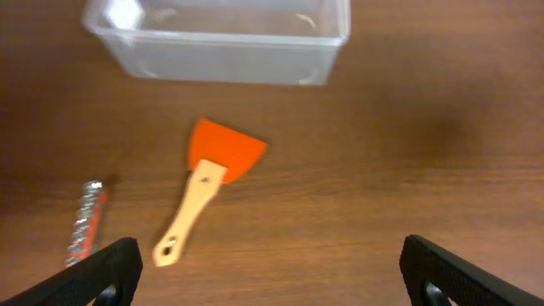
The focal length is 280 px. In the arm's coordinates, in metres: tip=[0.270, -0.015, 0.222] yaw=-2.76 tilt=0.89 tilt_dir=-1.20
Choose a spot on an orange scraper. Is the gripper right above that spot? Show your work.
Orange scraper: at (225, 151)
Where the gripper would land: (266, 272)
Error right in the image ≈ -0.056 m
Error up in the image ≈ 0.141 m
Image right, in the arm's axes = (cos(yaw), sin(yaw)) = (cos(-2.76), sin(-2.76)) = (-0.928, -0.372)
Image up, in the arm's axes = (-sin(yaw), cos(yaw)) = (0.372, -0.928)
Move = error right × image right + error up × image up = -0.056 × (-0.928, -0.372) + 0.141 × (0.372, -0.928) = (0.104, -0.110) m
Target = tip + move = (0.270, -0.015) + (0.104, -0.110) = (0.374, -0.125) m
Length of the move = √(0.104² + (-0.110)²) = 0.151 m
Lined up (within 0.02 m)? 0.151 ≥ 0.02, so no
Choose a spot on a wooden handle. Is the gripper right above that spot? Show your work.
Wooden handle: at (205, 182)
Where the gripper would land: (266, 272)
Error right in the image ≈ -0.075 m
Error up in the image ≈ 0.099 m
Image right, in the arm's axes = (cos(yaw), sin(yaw)) = (cos(-2.76), sin(-2.76)) = (-0.928, -0.372)
Image up, in the arm's axes = (-sin(yaw), cos(yaw)) = (0.372, -0.928)
Move = error right × image right + error up × image up = -0.075 × (-0.928, -0.372) + 0.099 × (0.372, -0.928) = (0.106, -0.064) m
Target = tip + move = (0.270, -0.015) + (0.106, -0.064) = (0.376, -0.079) m
Length of the move = √(0.106² + (-0.064)²) = 0.124 m
Lined up (within 0.02 m)? 0.124 ≥ 0.02, so no
